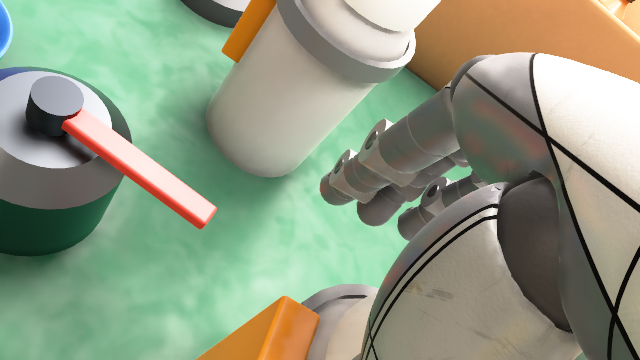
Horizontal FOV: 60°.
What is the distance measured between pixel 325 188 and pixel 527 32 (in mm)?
423

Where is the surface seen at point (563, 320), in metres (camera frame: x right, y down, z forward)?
(0.036, 0.021, 0.082)

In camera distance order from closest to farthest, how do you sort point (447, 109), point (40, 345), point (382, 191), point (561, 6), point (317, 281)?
point (447, 109)
point (382, 191)
point (40, 345)
point (317, 281)
point (561, 6)

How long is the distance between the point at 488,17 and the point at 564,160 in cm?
51.8

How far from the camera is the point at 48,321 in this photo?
30.5cm

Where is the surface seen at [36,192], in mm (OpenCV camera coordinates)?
(-139, 6, 270)

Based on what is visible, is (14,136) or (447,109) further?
(14,136)

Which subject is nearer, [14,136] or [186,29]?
[14,136]

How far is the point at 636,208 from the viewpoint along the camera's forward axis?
0.07m

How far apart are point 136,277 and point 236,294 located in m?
0.07

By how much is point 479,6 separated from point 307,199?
27.3 centimetres

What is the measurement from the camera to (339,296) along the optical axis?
23.5cm

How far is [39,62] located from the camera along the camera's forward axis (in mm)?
383

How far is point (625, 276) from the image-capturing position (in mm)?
64

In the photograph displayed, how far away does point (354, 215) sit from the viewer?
46.9 centimetres

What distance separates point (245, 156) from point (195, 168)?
3.8 centimetres

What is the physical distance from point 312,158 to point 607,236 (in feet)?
1.35

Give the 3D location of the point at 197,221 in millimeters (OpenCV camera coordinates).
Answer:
(-63, 21, 282)

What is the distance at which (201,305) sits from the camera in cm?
35.6

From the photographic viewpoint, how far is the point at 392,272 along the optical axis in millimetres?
99

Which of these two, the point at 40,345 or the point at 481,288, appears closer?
the point at 481,288

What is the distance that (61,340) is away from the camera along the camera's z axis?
0.30 meters

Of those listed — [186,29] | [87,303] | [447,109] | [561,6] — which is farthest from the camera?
[561,6]
